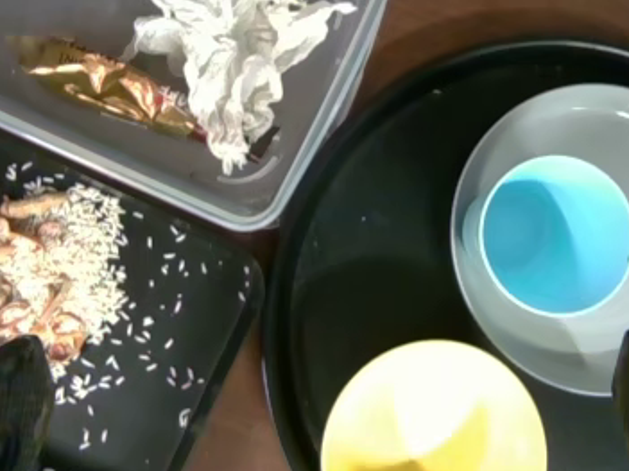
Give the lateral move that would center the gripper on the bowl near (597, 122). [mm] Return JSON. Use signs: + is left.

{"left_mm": -168}

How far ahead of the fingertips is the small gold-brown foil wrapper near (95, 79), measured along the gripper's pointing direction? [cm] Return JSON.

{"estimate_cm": 25.4}

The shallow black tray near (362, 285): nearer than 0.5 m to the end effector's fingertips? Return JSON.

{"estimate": true}

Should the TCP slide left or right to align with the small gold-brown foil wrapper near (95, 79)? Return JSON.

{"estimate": "left"}

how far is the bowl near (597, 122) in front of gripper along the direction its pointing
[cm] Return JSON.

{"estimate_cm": 27.9}

